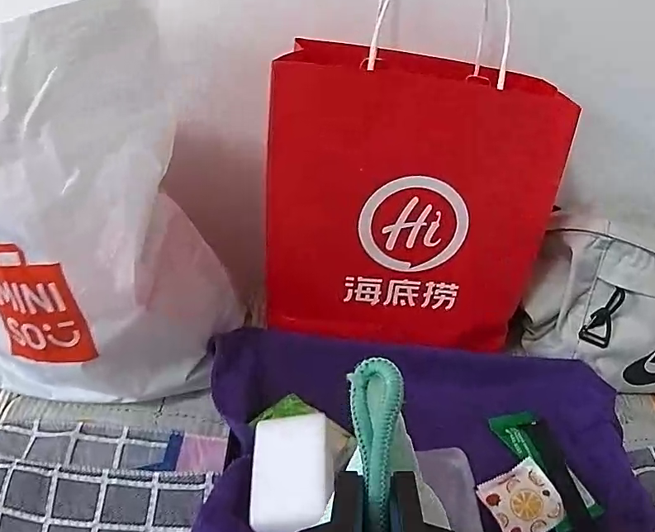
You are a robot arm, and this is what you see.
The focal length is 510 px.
What's the camera depth reading for the rumpled purple cloth located at column 546, row 396, in cm? Round it. 44 centimetres.
Work out which of the spot at pixel column 333, row 207 and the spot at pixel column 524, row 386 is closer to the camera. The spot at pixel column 333, row 207.
What depth does the camera see the spot at pixel column 205, row 317 at, in cm? Round it. 40 centimetres.
Taking depth into account, what's the distance between the rumpled purple cloth located at column 546, row 396 and the spot at pixel column 249, row 377, in cm? Round it. 28 centimetres.
How far from the spot at pixel column 524, row 386 is the spot at pixel column 205, row 317, in cm? Round it. 30 centimetres.
